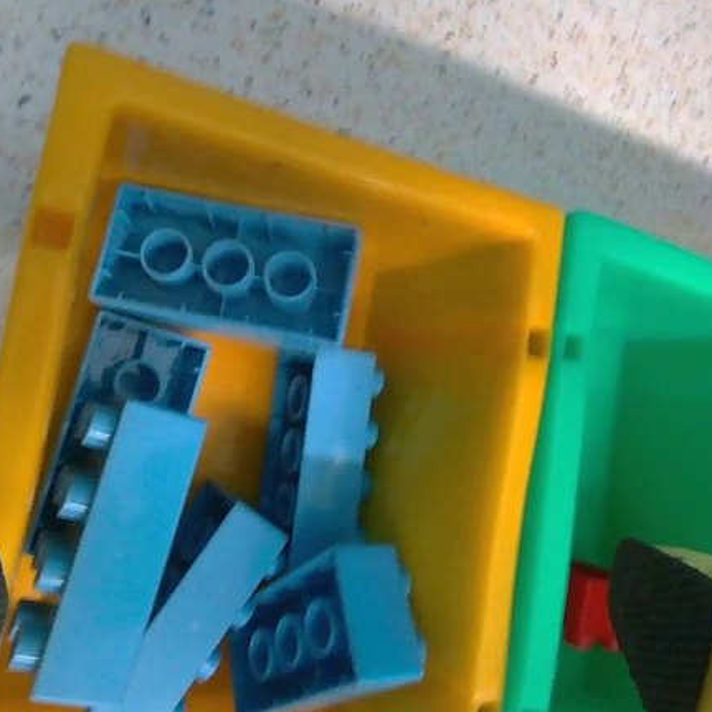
Which way, left or right, would I slide the gripper in a photo edit to move it away from the red lego at pixel column 585, row 607?
A. right
B. left
B
If the photo were flipped vertically, which side would the red lego at pixel column 585, row 607 be on, left or right?
A. left
B. right
B
